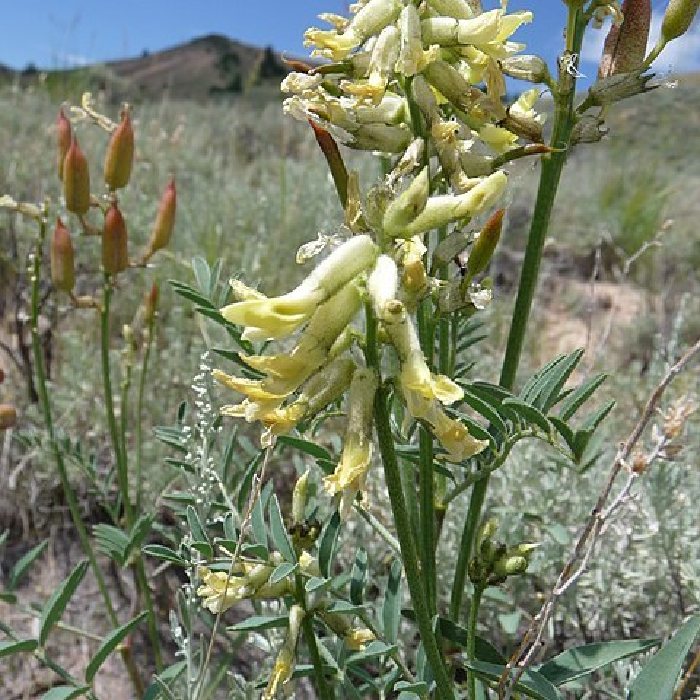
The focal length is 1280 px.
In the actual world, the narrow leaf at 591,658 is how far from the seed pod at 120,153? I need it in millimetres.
185 millimetres
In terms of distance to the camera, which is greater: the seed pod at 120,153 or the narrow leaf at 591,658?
The seed pod
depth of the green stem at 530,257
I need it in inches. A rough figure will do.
10 inches
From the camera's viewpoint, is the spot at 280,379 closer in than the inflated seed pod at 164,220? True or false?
True
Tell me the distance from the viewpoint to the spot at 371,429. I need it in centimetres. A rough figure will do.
22 centimetres
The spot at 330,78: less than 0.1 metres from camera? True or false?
False
